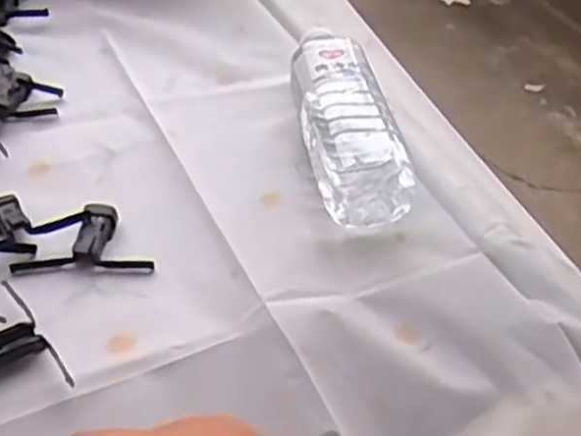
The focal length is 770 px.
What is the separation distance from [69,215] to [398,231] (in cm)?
21.8

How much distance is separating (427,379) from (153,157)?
0.255m

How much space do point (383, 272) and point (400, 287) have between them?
1.9cm

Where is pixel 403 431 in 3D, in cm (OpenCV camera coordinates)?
(6.0, 11.3, 40.5)

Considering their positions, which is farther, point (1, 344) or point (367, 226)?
point (367, 226)

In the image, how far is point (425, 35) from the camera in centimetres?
198.2

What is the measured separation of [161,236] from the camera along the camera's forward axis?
501 mm

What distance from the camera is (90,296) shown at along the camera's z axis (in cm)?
46.4

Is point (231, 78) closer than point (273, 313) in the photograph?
No

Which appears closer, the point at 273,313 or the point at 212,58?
the point at 273,313

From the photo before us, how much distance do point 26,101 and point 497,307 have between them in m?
0.387

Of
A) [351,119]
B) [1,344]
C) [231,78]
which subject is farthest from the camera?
[231,78]

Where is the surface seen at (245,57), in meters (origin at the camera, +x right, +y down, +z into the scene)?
(-0.039, -0.139, 0.668)

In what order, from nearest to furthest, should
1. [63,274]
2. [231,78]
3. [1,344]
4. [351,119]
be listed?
[1,344] → [63,274] → [351,119] → [231,78]

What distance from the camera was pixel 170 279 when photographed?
0.474 meters

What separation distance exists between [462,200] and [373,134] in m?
0.083

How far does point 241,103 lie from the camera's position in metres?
0.608

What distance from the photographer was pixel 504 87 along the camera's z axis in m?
1.816

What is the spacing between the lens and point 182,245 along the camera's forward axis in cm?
49.3

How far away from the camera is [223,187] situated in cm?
53.3

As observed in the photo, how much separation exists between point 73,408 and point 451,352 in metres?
0.211

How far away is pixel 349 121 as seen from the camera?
0.540 meters

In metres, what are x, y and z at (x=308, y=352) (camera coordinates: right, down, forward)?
(0.010, 0.074, 0.423)
